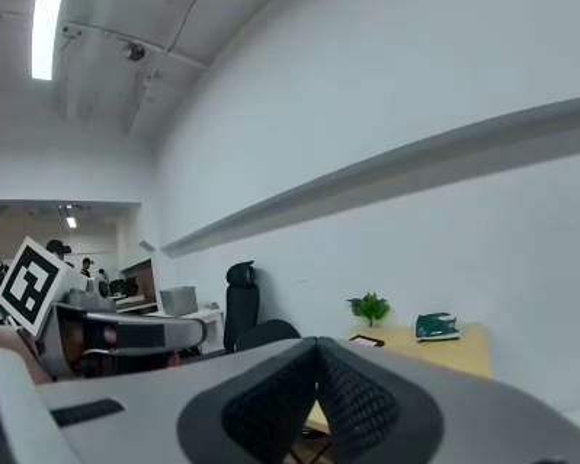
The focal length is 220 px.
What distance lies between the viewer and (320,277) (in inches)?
47.75

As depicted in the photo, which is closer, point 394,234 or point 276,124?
point 394,234

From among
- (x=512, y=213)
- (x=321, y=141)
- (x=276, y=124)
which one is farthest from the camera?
(x=276, y=124)

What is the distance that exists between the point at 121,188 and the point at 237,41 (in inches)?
94.96

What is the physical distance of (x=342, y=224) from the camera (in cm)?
111.4

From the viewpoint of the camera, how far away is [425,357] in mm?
597

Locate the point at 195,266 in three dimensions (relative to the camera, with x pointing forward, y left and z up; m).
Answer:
(2.373, 1.057, -0.386)

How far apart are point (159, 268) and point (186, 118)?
6.557ft

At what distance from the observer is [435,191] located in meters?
0.79

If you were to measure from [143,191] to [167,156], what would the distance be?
72.0 cm

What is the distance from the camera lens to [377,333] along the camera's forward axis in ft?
2.94

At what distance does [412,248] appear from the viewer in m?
0.87

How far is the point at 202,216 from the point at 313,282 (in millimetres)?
1156

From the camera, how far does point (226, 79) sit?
168.5cm

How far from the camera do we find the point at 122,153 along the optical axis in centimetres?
278.2

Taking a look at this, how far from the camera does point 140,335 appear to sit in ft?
0.51

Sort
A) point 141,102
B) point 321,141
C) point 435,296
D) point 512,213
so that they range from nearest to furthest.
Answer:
point 512,213
point 435,296
point 321,141
point 141,102

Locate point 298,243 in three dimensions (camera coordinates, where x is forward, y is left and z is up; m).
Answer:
(1.323, -0.052, -0.071)

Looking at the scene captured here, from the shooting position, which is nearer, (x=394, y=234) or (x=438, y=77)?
(x=438, y=77)

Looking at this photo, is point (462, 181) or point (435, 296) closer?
point (462, 181)

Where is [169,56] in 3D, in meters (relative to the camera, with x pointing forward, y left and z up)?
(1.680, 1.214, 1.684)

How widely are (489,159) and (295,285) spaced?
1202 millimetres

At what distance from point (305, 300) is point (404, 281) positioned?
0.61 metres
